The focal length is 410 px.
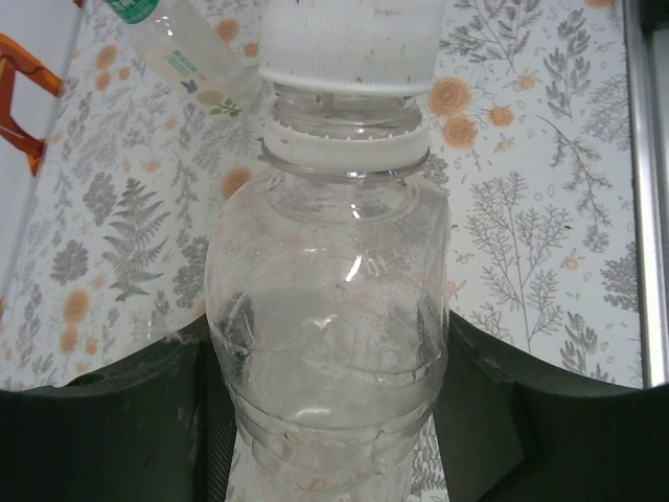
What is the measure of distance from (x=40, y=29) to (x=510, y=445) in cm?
81.1

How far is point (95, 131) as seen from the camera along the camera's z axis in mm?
557

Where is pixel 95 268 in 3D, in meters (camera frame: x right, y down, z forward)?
(-0.288, 0.020, 0.498)

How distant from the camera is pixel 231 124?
1.570 feet

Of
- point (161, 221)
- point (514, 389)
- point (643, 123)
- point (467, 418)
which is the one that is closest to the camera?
point (514, 389)

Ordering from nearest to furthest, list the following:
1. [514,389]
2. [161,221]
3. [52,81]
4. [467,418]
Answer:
[514,389], [467,418], [161,221], [52,81]

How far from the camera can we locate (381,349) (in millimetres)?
101

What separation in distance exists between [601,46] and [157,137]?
486 mm

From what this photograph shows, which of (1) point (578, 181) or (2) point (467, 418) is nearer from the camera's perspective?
(2) point (467, 418)

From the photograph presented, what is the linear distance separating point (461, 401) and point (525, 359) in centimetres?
1.9

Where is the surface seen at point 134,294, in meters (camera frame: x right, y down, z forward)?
(-0.226, 0.049, 0.468)

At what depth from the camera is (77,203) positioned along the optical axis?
1.754 ft

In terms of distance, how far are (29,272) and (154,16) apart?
1.266 ft

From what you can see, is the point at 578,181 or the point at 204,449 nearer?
the point at 204,449

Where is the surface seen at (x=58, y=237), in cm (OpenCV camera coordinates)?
(-35.8, -1.8, 53.3)

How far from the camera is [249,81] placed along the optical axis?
48.2 centimetres

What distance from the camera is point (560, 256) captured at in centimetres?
33.1

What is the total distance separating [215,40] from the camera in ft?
1.349

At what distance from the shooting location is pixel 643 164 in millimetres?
326

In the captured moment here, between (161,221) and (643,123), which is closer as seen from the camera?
(643,123)

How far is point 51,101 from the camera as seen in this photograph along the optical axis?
2.073 feet

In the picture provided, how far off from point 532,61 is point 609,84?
0.223ft

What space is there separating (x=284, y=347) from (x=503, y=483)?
54 mm
